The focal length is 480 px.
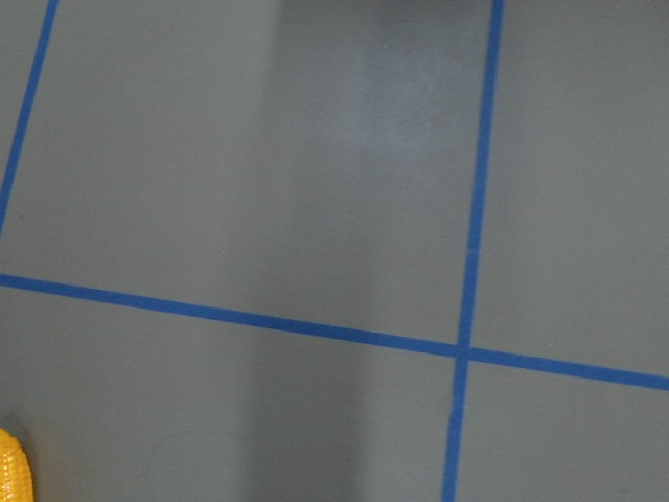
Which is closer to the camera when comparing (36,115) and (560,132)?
(560,132)

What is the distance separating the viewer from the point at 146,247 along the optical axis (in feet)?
1.332

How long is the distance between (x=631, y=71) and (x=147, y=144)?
0.412 meters

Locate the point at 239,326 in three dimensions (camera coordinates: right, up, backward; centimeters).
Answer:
(-7.7, -6.3, -39.2)

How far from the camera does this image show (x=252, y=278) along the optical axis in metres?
0.396

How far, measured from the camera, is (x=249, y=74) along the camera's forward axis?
16.54 inches

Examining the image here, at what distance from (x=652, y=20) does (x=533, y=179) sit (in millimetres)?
173

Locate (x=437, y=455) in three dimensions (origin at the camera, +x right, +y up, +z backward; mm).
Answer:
(78, -157, -368)

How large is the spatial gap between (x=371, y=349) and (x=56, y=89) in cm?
36.0

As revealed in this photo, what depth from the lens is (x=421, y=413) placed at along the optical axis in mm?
373

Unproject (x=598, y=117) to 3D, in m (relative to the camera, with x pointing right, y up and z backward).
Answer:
(0.216, 0.108, -0.394)

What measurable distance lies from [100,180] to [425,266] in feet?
0.940

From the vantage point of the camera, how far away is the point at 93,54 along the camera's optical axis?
433mm

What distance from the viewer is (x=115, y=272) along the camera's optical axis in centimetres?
40.5

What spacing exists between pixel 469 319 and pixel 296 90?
240 millimetres

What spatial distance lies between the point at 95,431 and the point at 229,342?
0.425ft

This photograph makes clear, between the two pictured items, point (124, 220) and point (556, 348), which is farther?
point (124, 220)

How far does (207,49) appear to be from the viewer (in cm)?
42.6

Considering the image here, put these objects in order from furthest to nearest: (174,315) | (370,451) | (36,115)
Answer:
(36,115), (174,315), (370,451)

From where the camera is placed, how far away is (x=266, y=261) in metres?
0.397

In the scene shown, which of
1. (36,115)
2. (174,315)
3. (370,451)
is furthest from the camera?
(36,115)

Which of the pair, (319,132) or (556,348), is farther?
(319,132)

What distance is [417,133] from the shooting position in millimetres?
403
